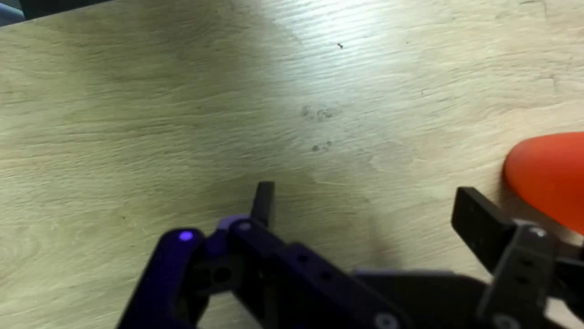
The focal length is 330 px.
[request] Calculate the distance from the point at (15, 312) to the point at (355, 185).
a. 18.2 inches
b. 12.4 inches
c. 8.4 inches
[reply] b
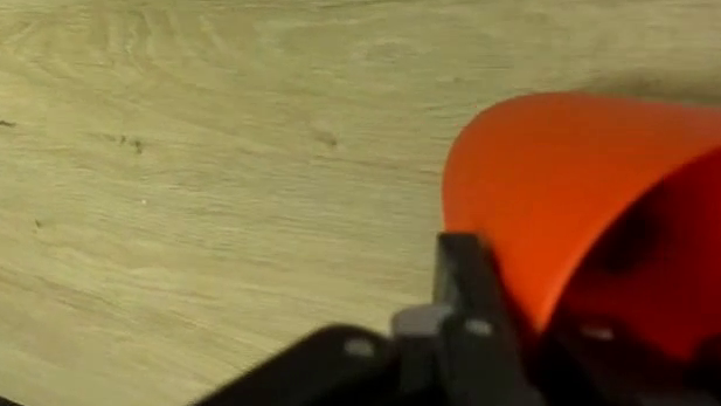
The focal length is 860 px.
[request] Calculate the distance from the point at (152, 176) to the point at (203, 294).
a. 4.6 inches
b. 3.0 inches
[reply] b
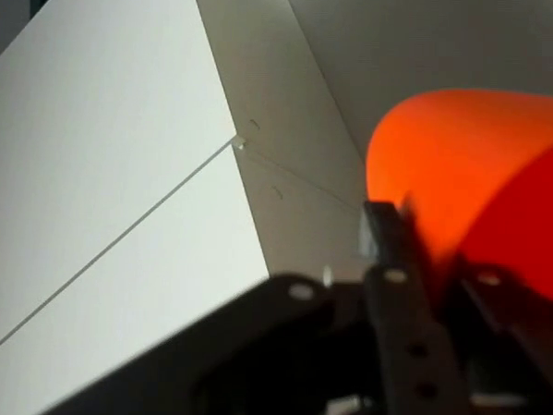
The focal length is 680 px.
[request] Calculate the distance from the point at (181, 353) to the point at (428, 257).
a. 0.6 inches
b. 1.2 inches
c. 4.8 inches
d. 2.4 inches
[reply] d
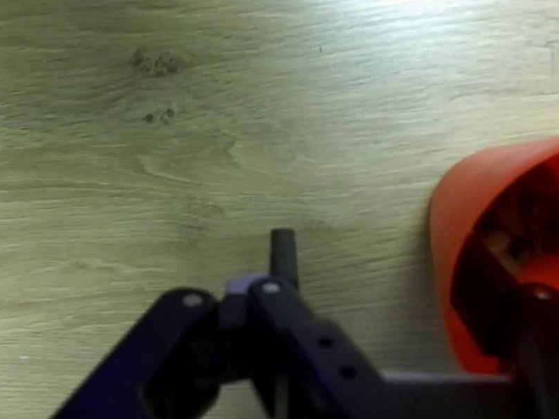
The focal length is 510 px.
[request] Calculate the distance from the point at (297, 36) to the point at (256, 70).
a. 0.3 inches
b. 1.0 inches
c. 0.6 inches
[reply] b
